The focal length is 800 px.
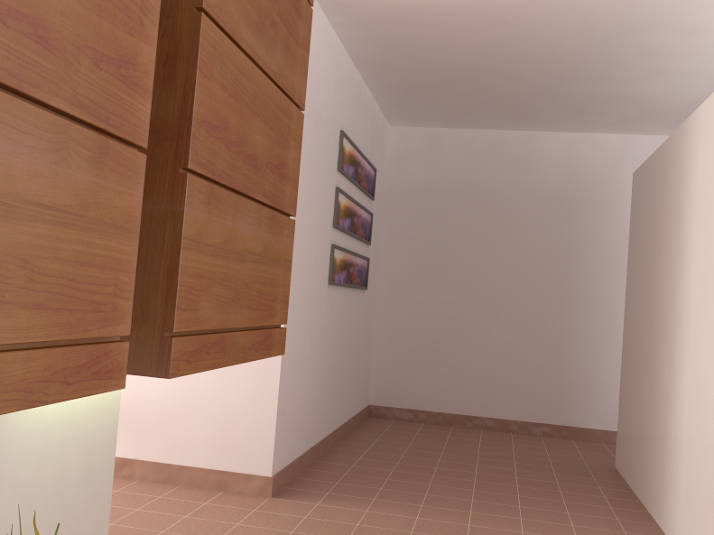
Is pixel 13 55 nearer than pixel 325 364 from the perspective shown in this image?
Yes

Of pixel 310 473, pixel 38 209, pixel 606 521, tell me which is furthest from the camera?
pixel 310 473

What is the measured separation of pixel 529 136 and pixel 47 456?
18.1 ft

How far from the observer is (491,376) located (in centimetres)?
667

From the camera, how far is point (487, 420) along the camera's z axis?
6.64 meters

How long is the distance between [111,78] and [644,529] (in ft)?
11.6

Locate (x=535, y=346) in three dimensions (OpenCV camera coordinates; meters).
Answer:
(1.46, 0.65, 6.62)

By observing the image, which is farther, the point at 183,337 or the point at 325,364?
the point at 325,364

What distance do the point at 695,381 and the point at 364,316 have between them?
10.2ft

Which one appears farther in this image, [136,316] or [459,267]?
[459,267]

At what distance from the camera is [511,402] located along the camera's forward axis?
21.8ft

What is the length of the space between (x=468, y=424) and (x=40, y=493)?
515cm

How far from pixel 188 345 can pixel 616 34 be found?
341cm

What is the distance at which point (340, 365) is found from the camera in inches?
214

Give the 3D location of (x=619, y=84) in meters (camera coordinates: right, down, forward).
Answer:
(1.69, -1.18, 5.19)

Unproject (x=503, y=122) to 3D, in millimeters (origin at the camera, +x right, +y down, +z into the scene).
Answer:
(1177, -1171, 6470)

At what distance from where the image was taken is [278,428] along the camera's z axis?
3.94 metres

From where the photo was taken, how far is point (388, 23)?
434 centimetres

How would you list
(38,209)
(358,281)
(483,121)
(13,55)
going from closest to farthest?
(13,55), (38,209), (358,281), (483,121)

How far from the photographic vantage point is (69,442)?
1967 mm

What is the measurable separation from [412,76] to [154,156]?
391cm

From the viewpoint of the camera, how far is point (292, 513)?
3625 mm

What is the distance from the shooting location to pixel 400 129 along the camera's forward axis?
272 inches
